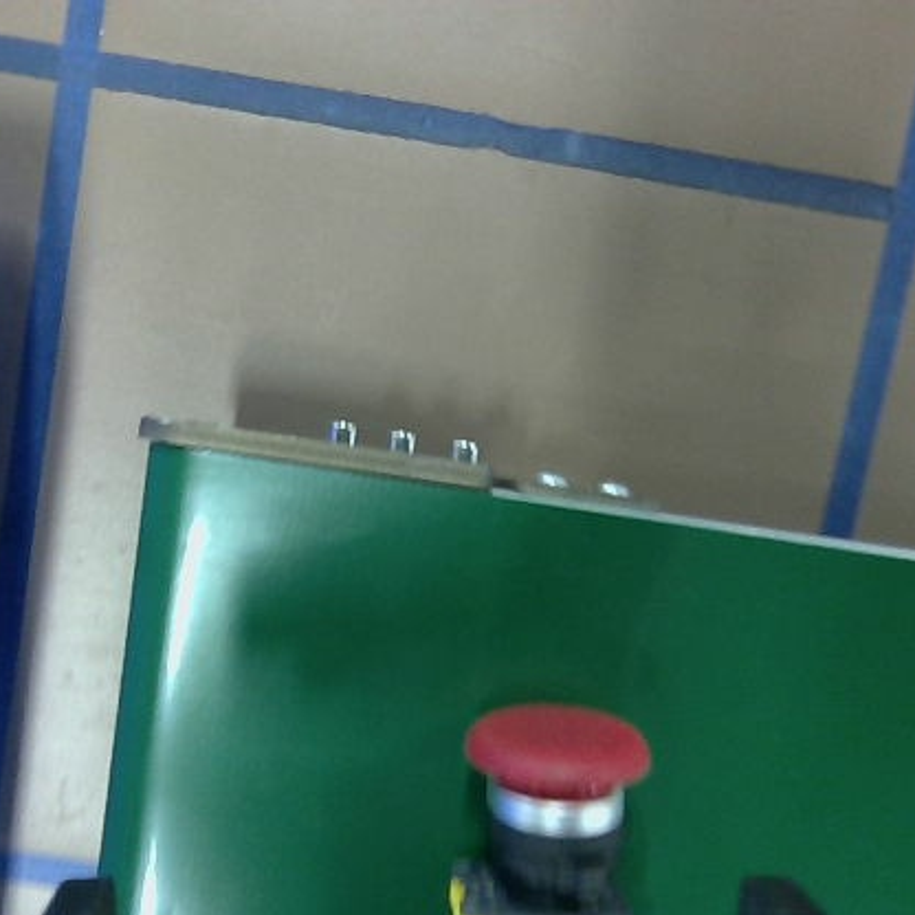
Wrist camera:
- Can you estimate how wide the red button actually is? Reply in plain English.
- It's about 2.1 cm across.
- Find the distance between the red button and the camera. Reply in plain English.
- It's roughly 23.3 cm from the lens.
